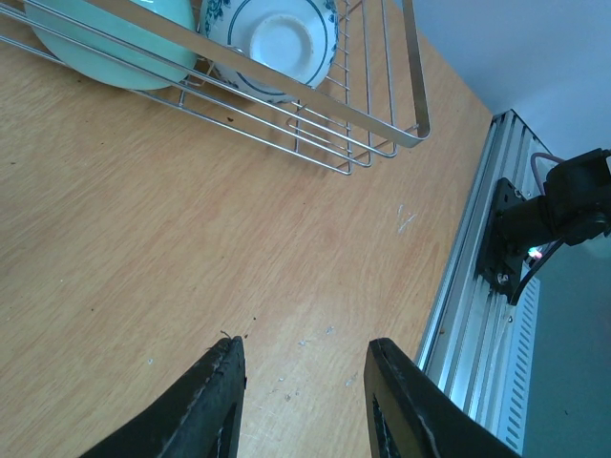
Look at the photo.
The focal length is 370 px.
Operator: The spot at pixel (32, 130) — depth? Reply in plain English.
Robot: Relative to the camera, the spot at pixel (32, 130) sits at a depth of 26.0 cm.
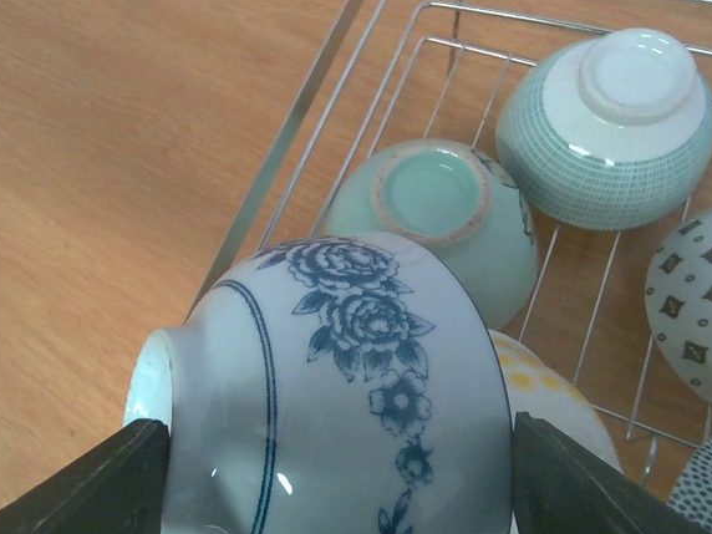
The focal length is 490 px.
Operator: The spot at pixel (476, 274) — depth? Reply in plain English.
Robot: Relative to the camera, the spot at pixel (476, 274) sits at a depth of 22.5 cm.
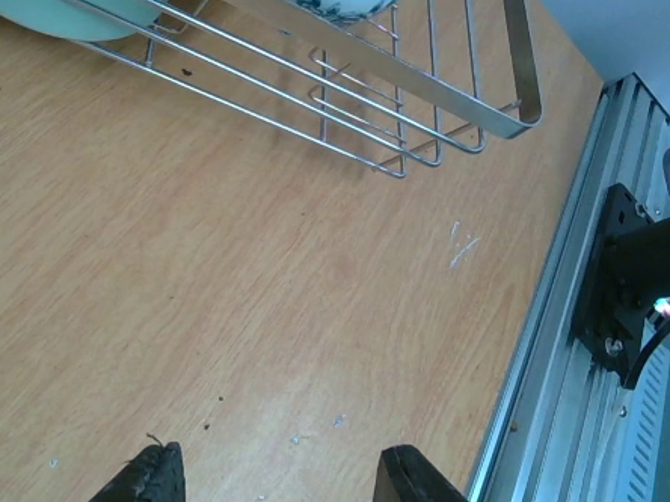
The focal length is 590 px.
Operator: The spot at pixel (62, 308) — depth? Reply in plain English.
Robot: Relative to the camera, the spot at pixel (62, 308) sits at a depth of 25.1 cm.
